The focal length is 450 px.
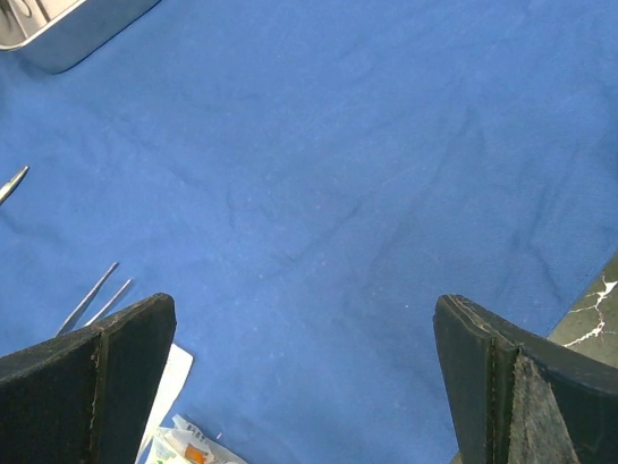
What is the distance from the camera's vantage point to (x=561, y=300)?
0.847 ft

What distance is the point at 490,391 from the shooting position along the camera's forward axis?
3.90 inches

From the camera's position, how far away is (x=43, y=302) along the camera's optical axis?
0.349 metres

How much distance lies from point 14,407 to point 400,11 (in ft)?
1.126

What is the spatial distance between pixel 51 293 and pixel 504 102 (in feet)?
1.181

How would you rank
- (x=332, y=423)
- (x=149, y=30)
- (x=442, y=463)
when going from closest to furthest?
(x=442, y=463) < (x=332, y=423) < (x=149, y=30)

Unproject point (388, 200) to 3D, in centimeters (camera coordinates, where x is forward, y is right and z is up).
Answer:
(29.9, 5.4, 2.1)

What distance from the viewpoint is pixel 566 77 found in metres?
0.290

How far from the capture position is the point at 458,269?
0.277 m

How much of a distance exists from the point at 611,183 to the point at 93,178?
0.373 m

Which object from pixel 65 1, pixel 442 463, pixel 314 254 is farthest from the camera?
pixel 65 1

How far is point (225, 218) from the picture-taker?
1.073 feet

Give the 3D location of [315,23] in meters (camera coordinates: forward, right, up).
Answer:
(0.348, 0.006, 0.160)

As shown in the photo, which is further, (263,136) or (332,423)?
(263,136)

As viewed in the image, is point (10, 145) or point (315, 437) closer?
point (315, 437)

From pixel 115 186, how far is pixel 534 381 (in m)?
0.346

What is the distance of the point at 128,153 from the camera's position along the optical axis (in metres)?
0.362

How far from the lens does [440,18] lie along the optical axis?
1.060 feet

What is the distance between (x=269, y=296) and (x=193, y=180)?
4.27 inches

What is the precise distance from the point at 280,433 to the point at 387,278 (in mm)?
121

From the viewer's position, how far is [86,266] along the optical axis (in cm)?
34.7

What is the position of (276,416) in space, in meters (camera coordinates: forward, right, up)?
(0.283, -0.021, -0.119)

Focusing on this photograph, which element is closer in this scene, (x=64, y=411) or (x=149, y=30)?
(x=64, y=411)
